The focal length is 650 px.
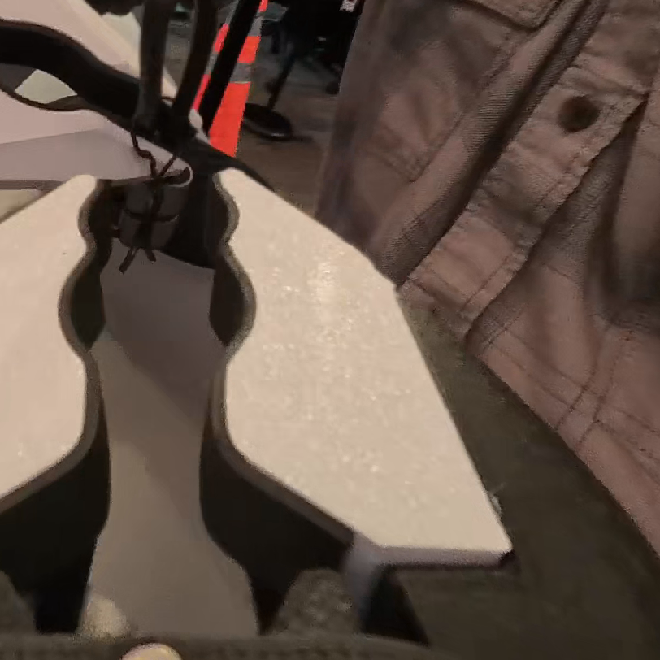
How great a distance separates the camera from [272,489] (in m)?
0.071

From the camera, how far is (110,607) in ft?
0.750

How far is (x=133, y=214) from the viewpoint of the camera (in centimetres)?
16.9

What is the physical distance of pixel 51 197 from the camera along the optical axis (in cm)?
10.4

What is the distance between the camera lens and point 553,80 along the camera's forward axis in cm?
26.0

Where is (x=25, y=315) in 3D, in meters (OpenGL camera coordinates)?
(-0.042, 0.002, -0.082)

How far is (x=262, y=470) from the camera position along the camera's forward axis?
72mm

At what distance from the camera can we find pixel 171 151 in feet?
0.457

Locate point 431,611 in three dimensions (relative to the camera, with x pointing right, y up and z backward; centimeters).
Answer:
(0.7, -2.4, -6.6)

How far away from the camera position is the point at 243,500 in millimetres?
72

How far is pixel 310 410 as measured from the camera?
0.080 metres
